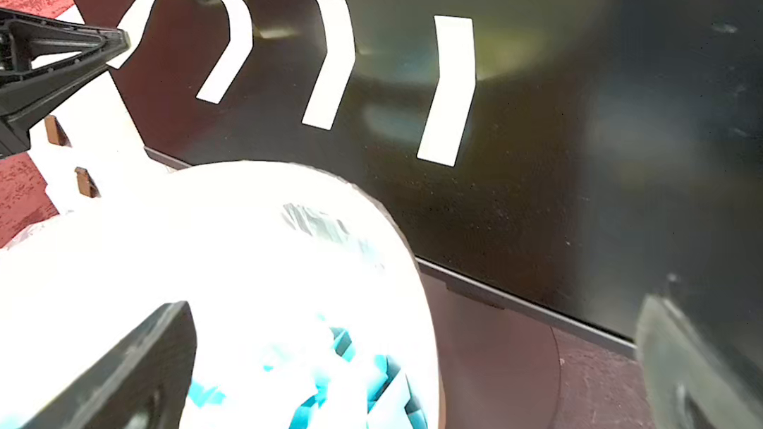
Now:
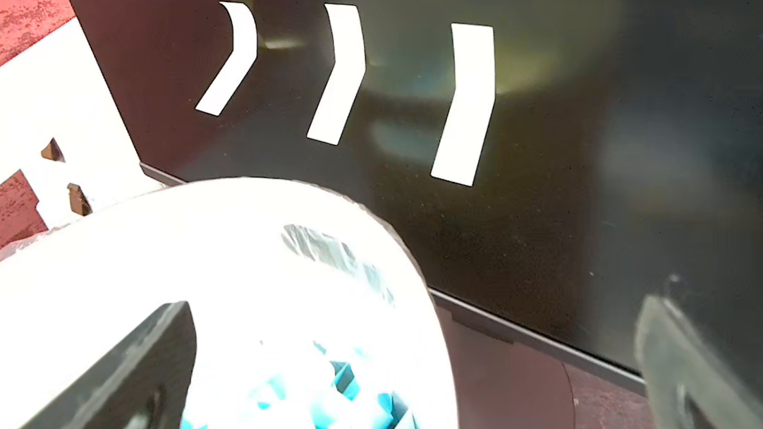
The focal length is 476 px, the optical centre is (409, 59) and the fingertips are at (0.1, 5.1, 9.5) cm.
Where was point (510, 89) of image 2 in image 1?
[490, 75]
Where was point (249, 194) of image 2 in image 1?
[249, 177]
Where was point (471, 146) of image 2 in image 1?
[454, 130]
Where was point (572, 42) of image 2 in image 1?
[553, 28]
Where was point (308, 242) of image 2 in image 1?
[306, 219]
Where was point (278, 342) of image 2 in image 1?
[279, 317]
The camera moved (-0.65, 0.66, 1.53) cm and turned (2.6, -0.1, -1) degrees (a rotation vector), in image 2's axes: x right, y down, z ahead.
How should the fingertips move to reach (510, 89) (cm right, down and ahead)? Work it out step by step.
In image 1: (490, 75)
Lens distortion: small
Corrected for the turn = (490, 75) rotated by (-2.6, 0.1, 1) degrees = (491, 98)
Parallax in x = 491 − 510 = -19 px
Pixels from centre = 491 − 409 = 82 px
Depth = (focal length × move right − pixels from centre × move ahead) ÷ parallax = (476 × (-0.65) − 82 × 1.53) ÷ (-19) = (-309.4 − 125.46) ÷ (-19) = -434.86 ÷ (-19) = 22.9 cm
Right of the camera = (x − centre x) × depth ÷ focal length = (510 − 409) × 22.9 ÷ 476 = 4.9 cm
Down from the camera = (y − centre y) × depth ÷ focal length = (89 − 59) × 22.9 ÷ 476 = 1.4 cm
Offset = (right, down, depth) − fingertips = (4.9, 1.4, 22.9) − (0.1, 5.1, 9.5) = (4.8, -3.7, 13.4) cm
If I closed now, would that point be between the fingertips? no
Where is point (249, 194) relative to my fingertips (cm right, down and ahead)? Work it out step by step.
In image 1: (249, 177)
Lens distortion: small
Corrected for the turn = (249, 177) rotated by (-2.6, 0.1, 1) degrees = (246, 197)
Parallax in x = 246 − 249 = -3 px, too small to triangulate
Depth ≈ 28.2 cm
Right of the camera ≈ -9.5 cm
Down from the camera ≈ 7.4 cm
Offset = (right, down, depth) − fingertips = (-9.5, 7.4, 28.2) − (0.1, 5.1, 9.5) = (-9.6, 2.3, 18.7) cm
If I closed now, would that point be between the fingertips? no
